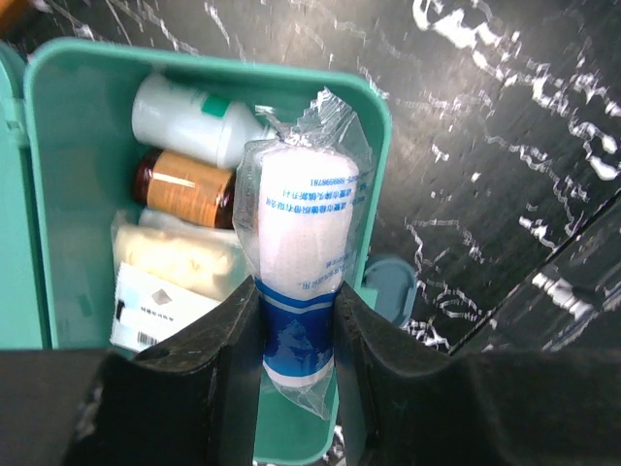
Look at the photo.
<question>Please compare the white bottle at pixel (189, 112) and the spot at pixel (162, 351) and say which is nearer to the camera.</question>
<answer>the spot at pixel (162, 351)</answer>
<question>Has the pale packet at pixel (175, 257) got more than 0.4 m of space between it and the camera? Write 1 for yes and 0 for no.</question>
<answer>0</answer>
<question>Given the gauze roll at pixel (301, 223) and the brown bottle at pixel (184, 184), return the one closer to the camera.</question>
<answer>the gauze roll</answer>
<question>Estimate depth: the spot at pixel (34, 183). Round it.</question>
<answer>0.18 m</answer>
<question>Can you tell how far the spot at pixel (297, 260) is from the camera? Round it.</question>
<answer>0.11 m</answer>
<question>How far from the camera would you say the spot at pixel (431, 338) is? Round it.</question>
<answer>0.34 m</answer>
<question>need distance the white bottle at pixel (189, 112) to the gauze roll at pixel (301, 223)
Round it.</question>
<answer>0.17 m</answer>
